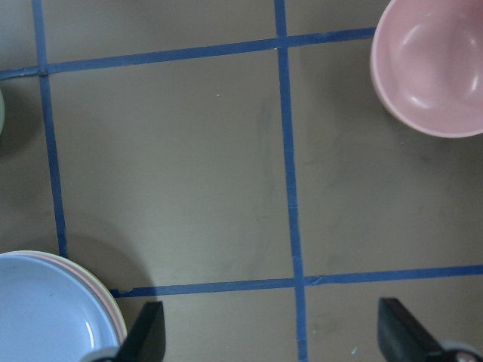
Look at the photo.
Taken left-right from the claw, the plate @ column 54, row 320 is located 21 cm left.
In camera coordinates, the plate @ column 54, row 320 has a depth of 37 cm.
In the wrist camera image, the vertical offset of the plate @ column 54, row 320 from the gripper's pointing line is 12 cm down.
